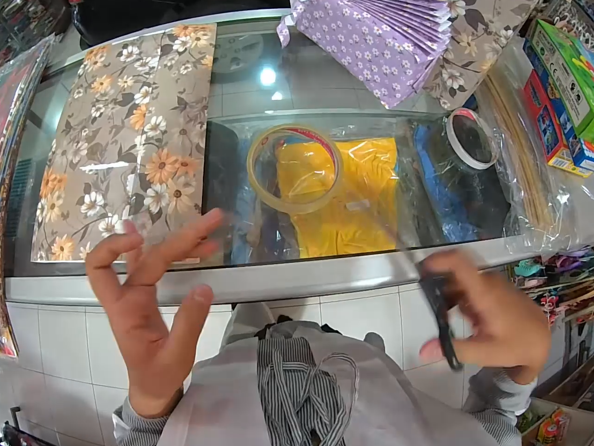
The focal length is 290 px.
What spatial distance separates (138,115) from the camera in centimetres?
26.0

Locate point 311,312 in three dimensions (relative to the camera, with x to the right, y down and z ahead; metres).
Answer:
(0.071, 0.405, 1.255)

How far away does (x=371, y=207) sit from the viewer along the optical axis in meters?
0.441

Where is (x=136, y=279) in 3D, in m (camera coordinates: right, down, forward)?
(-0.097, 0.034, 0.151)

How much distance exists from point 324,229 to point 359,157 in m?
0.145

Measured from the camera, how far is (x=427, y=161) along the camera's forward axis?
1.438 feet

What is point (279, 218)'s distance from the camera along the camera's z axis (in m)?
0.427

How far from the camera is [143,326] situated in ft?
0.476

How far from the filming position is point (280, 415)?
193 millimetres

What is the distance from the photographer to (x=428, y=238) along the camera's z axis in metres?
0.437

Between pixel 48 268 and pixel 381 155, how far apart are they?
49.4 cm

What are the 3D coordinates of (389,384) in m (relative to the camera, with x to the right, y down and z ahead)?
(0.100, 0.159, 0.244)

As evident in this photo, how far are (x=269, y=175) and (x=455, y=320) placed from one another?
0.336 meters

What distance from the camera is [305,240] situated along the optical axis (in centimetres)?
40.6

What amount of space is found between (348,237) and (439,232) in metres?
0.162

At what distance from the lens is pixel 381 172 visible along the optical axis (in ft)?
1.515
